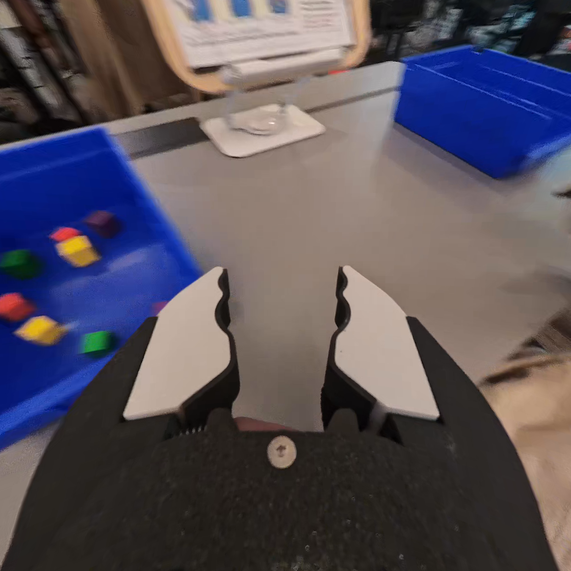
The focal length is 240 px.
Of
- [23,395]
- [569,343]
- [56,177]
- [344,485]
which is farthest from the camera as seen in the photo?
[569,343]

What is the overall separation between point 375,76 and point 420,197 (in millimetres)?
546

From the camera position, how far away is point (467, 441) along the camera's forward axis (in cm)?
5.4

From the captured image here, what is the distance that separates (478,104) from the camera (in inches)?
15.29

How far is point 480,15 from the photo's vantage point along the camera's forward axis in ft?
7.964

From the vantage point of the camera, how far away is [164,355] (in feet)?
0.244

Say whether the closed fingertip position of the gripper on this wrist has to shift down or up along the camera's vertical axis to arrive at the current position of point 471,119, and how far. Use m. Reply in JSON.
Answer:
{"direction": "up", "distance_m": 0.273}

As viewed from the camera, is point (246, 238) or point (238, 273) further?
point (246, 238)

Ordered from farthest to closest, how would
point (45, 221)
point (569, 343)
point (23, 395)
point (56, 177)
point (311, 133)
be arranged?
point (569, 343) > point (311, 133) > point (45, 221) > point (56, 177) > point (23, 395)

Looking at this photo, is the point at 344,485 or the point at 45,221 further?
the point at 45,221

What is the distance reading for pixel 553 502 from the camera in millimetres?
237

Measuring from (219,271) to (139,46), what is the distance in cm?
184.2

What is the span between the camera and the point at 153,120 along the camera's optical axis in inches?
20.94

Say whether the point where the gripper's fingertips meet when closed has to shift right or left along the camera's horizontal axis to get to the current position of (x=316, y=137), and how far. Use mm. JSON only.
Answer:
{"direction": "right", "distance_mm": 66}

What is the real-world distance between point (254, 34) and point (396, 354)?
46.4 centimetres

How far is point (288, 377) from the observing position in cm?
24.1

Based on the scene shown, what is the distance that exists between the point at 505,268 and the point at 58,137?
0.587 m

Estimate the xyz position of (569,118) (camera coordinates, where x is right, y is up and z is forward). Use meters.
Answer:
(0.520, 0.306, 0.439)

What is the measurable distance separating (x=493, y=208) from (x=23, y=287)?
66.7cm

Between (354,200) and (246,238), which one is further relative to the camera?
(354,200)

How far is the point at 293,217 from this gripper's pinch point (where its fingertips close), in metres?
0.243

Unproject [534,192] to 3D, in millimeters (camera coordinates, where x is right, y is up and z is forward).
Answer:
(419, 156, 404)

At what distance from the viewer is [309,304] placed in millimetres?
286

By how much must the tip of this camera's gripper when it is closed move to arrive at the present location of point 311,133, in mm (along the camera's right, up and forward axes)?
(55, 306, 356)

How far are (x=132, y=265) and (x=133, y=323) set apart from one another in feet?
0.283

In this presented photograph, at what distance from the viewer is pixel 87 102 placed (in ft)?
7.310

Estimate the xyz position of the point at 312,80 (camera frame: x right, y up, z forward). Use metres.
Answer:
(0.077, 0.578, 0.674)
